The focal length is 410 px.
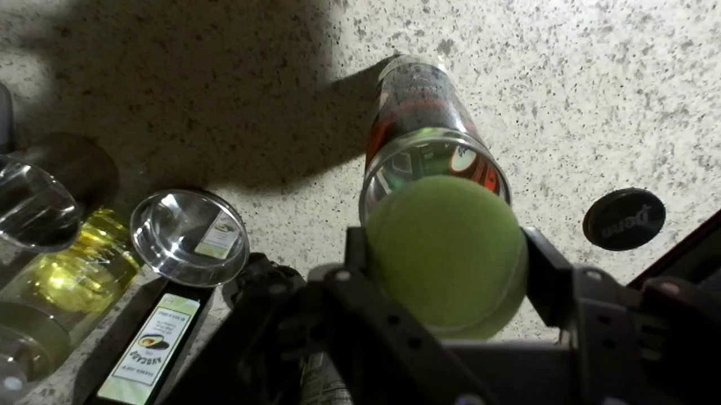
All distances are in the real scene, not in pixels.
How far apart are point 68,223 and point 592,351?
1.572ft

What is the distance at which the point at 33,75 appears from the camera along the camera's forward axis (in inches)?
15.89

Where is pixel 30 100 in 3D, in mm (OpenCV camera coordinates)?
(-336, -104, 417)

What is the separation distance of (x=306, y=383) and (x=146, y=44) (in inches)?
15.12

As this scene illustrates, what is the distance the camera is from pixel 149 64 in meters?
0.393

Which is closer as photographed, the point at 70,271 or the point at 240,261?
the point at 70,271

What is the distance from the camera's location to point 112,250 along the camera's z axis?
44.8 cm

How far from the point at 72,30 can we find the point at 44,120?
10.7cm

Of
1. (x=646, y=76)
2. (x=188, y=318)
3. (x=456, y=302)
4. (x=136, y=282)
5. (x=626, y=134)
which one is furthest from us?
(x=136, y=282)

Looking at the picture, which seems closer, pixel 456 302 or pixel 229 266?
pixel 456 302

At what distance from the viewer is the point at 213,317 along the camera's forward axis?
0.547 m

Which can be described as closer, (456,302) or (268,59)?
(456,302)

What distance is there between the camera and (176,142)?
431 millimetres

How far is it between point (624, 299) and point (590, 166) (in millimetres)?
346

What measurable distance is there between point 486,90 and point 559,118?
0.077 metres

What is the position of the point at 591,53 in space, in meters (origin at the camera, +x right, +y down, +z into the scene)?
(0.202, -0.133, 0.366)

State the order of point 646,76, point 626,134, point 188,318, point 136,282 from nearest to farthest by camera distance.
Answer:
point 646,76
point 626,134
point 188,318
point 136,282

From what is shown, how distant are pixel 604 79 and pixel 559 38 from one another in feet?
0.193

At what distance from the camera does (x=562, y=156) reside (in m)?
0.415

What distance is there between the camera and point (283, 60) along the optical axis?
0.384 metres

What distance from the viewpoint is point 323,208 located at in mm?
462

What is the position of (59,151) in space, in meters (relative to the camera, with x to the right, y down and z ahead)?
(-0.295, -0.050, 0.401)

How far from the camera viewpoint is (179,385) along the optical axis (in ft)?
0.269
